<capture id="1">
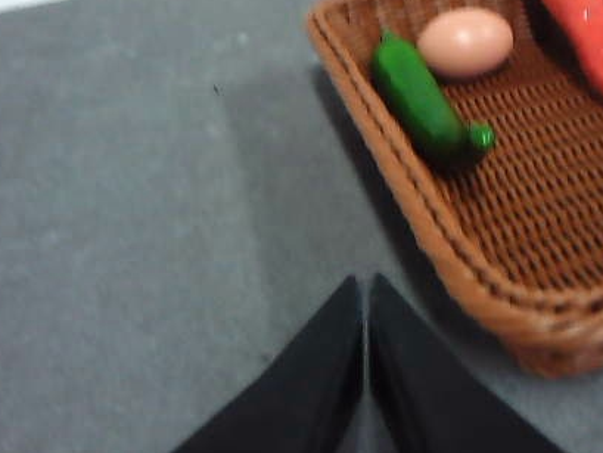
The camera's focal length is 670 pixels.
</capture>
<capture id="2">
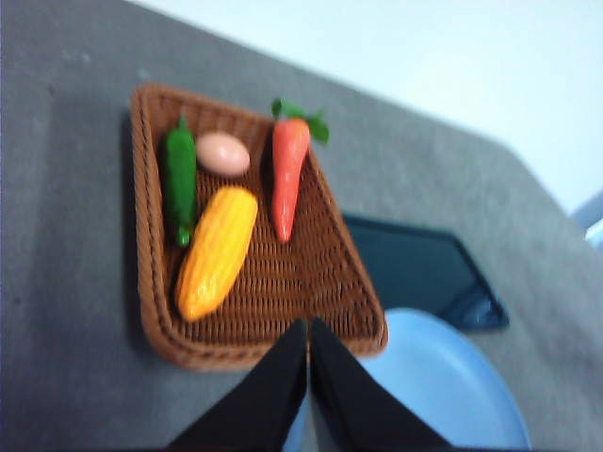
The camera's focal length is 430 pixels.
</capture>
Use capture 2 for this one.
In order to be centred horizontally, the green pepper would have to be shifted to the right.
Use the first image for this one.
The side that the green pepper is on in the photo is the right.
